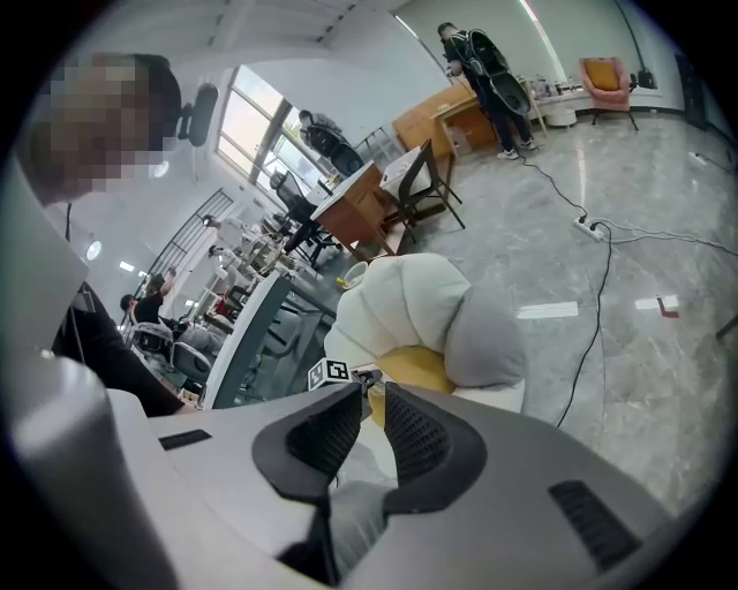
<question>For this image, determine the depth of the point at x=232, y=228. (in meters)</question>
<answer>The camera is 2.12 m from the point at x=232, y=228.</answer>
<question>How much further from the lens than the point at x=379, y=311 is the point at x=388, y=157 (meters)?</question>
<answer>About 2.04 m.</answer>
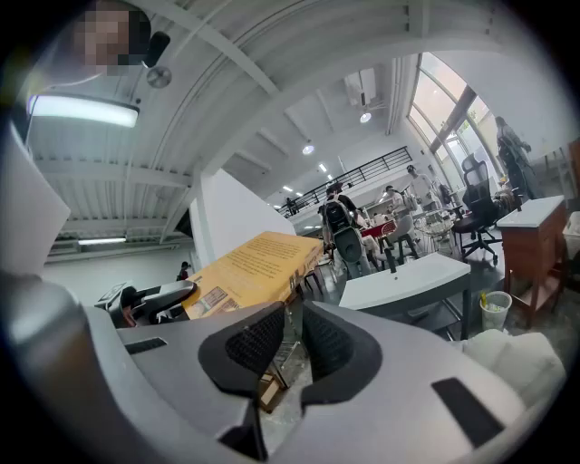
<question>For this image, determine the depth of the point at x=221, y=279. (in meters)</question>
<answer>The camera is 0.18 m from the point at x=221, y=279.</answer>
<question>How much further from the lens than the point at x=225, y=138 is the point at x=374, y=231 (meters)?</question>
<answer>About 0.79 m.</answer>
